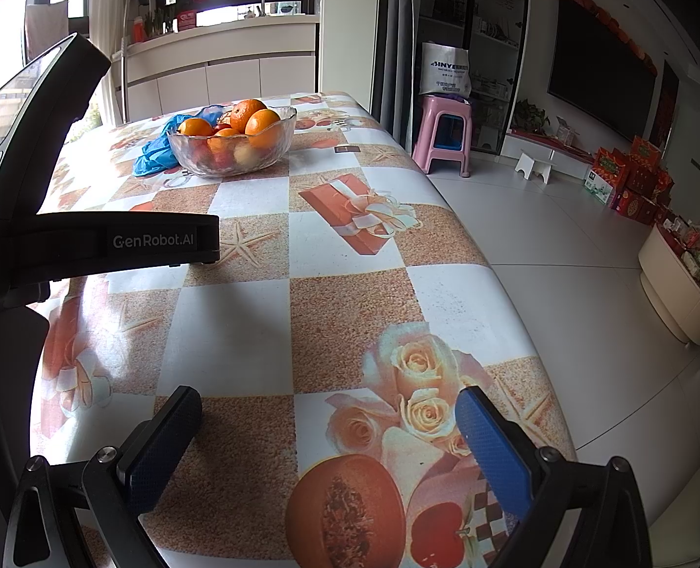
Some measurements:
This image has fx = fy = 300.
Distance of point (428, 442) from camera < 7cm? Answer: No.
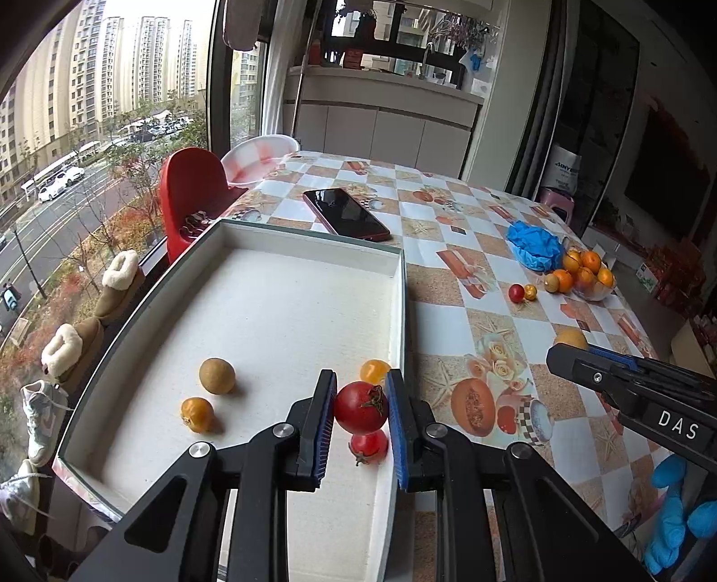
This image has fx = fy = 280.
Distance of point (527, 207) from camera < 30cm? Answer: No.
